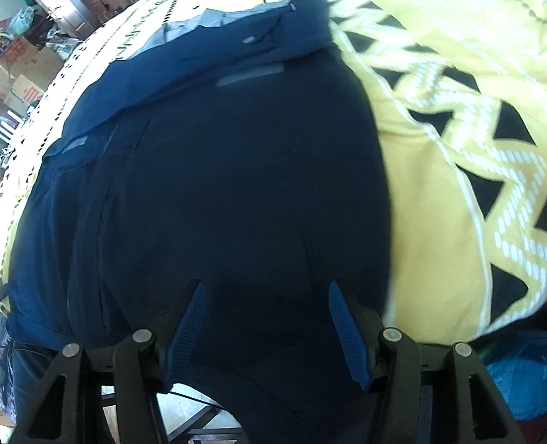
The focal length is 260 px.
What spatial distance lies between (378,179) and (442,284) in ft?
0.264

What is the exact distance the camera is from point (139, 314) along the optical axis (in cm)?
18.9

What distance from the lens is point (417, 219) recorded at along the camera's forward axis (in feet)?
0.485

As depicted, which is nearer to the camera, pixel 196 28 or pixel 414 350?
pixel 414 350

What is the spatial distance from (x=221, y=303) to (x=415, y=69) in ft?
0.888

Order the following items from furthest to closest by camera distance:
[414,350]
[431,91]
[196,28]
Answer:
[196,28] → [431,91] → [414,350]

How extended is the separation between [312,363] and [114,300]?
7.08 inches

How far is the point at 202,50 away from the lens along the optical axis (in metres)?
0.304

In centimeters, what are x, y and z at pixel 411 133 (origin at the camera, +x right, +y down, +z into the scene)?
(10.9, -7.1, 17.6)

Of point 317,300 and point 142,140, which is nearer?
point 317,300

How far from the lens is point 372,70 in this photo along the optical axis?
0.702 feet

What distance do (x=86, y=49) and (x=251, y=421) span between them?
1.468m

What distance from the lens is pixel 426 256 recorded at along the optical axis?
138mm

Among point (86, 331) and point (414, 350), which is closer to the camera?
point (414, 350)

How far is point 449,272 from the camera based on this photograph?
131mm

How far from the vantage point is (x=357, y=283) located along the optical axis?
0.455 feet

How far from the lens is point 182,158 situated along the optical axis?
22.3 centimetres

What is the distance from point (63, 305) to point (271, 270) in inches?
10.52

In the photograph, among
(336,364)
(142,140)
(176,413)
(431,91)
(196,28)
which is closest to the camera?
(336,364)

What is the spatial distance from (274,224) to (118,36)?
986 mm

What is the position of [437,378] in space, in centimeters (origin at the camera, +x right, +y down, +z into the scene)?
(5.2, 4.9, 5.9)

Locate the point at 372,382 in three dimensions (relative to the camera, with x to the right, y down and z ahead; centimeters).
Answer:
(2.9, 4.5, 6.0)

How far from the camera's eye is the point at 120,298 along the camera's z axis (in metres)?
0.196
